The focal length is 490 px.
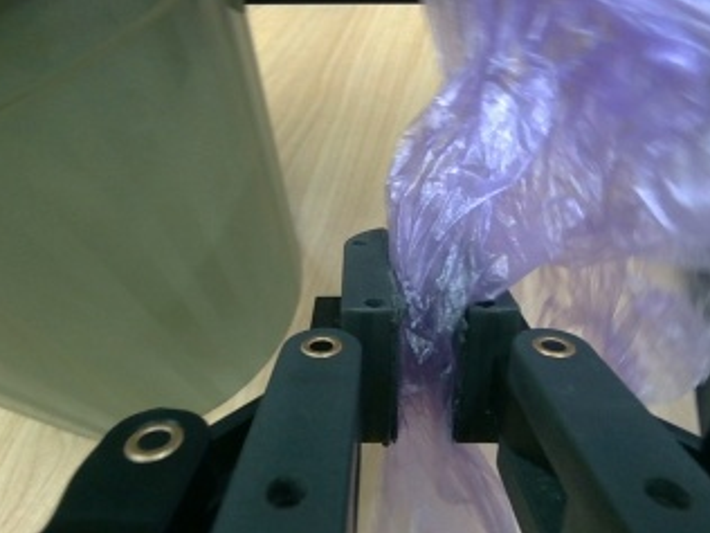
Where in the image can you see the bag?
(592,142)

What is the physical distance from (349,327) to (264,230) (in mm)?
127

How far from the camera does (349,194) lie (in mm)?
312

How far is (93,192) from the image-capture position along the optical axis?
0.414ft

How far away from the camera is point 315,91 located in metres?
0.39

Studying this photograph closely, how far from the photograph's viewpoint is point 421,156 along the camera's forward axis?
11.1 cm

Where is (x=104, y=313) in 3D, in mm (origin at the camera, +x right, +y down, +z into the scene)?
(-78, 15, 154)

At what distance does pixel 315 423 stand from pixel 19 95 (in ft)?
0.31

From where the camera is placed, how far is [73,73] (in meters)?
0.11

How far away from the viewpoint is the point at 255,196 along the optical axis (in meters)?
0.19

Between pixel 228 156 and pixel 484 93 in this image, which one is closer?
pixel 484 93

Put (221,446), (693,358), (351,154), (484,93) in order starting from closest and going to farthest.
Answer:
(221,446)
(484,93)
(693,358)
(351,154)

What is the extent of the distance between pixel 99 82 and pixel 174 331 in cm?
9.6

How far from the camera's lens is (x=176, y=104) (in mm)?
132

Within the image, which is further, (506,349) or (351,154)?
(351,154)

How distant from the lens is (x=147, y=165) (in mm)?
134

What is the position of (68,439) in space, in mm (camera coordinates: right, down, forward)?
(-136, 82, 235)

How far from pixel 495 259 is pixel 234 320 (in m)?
0.14
